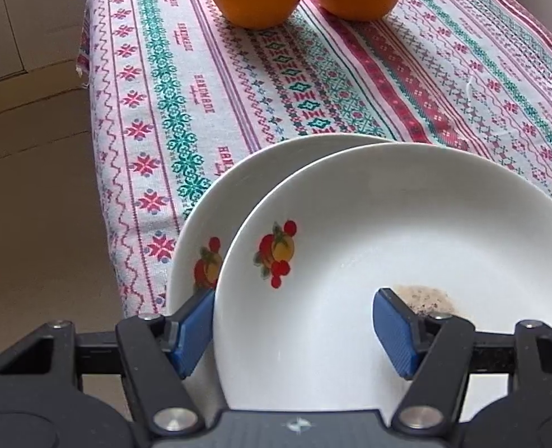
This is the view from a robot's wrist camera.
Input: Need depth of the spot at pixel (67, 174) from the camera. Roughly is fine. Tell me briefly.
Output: Relative to the camera, the spot at pixel (67, 174) sits at a depth of 88 centimeters.
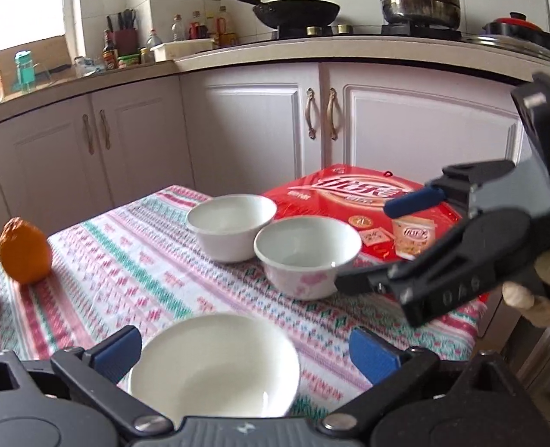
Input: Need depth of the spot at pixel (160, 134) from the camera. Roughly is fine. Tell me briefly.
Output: Relative to the camera, the spot at pixel (160, 134) sits at a depth of 116 centimeters.
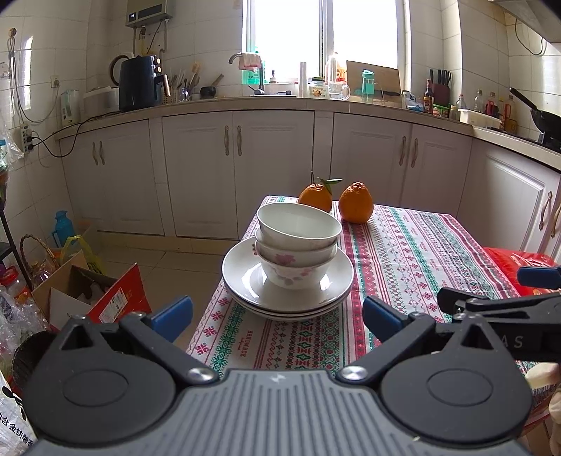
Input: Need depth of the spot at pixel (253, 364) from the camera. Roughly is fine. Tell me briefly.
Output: Relative to the camera, the spot at pixel (253, 364) sits at a depth of 26 centimeters.
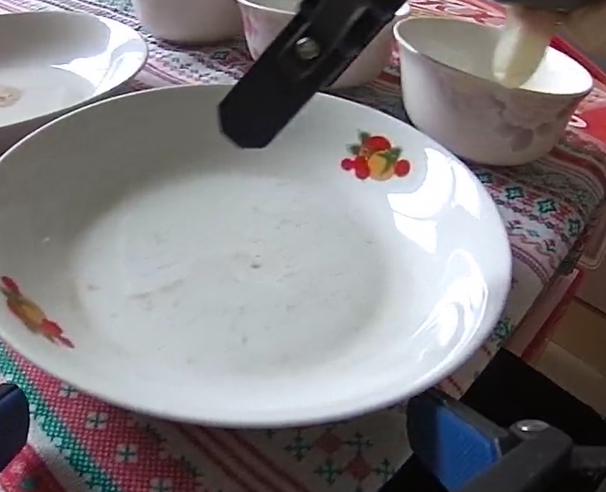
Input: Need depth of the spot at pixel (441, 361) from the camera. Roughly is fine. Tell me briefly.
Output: Relative to the camera, the spot at pixel (441, 361) sits at a depth of 14 centimeters.
